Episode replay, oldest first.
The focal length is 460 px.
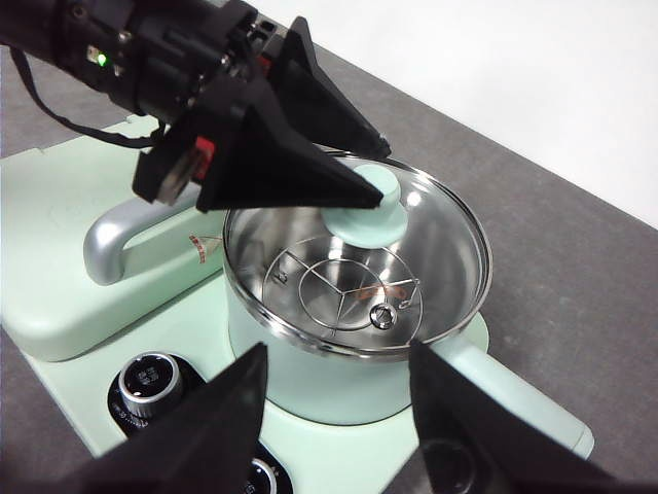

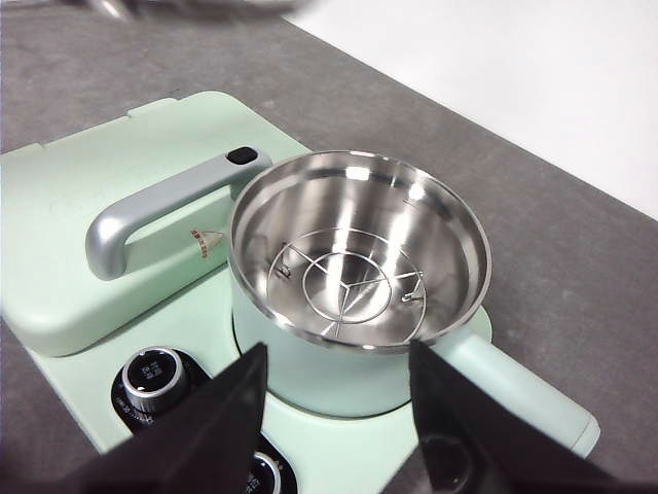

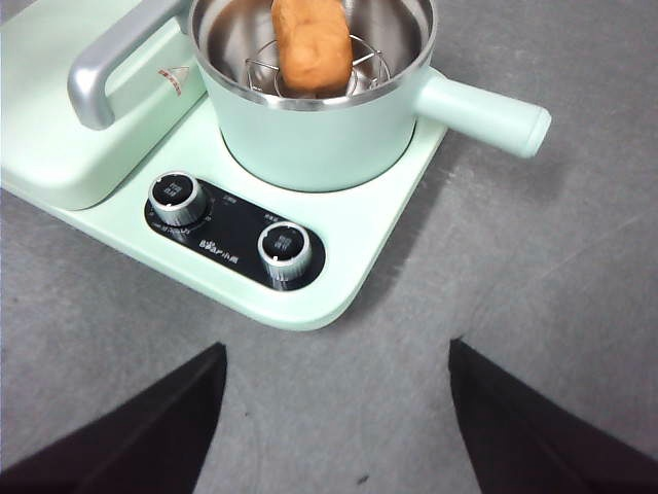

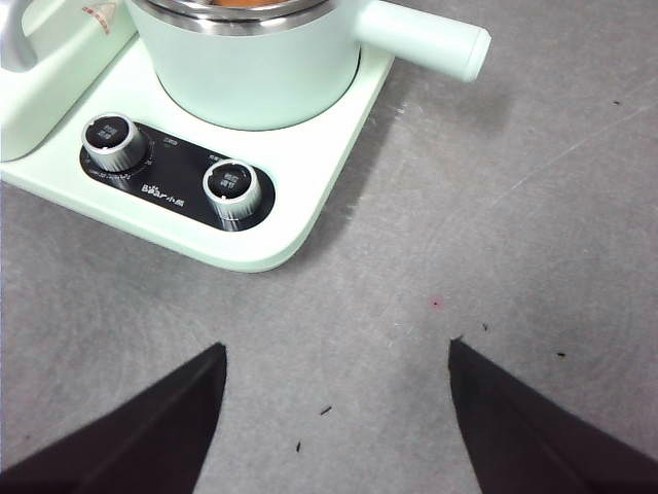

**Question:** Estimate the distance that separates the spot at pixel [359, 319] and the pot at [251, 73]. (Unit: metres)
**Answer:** 0.174

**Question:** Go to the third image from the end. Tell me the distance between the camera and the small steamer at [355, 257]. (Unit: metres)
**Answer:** 0.336

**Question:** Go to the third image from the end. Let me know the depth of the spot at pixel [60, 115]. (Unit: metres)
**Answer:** 0.539

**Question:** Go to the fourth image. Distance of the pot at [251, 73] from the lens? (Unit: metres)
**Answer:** 0.275

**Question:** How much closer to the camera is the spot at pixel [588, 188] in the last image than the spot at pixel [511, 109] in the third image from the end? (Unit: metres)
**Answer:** 0.239

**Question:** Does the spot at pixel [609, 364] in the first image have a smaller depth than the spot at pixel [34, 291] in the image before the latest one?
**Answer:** Nope.

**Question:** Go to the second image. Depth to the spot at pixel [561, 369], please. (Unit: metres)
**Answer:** 0.393

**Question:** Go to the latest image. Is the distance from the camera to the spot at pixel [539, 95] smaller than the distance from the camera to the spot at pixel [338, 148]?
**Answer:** Nope.

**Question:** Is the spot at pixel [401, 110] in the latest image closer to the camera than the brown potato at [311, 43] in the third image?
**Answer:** Nope.

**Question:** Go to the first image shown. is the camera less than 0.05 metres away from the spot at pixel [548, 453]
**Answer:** Nope.

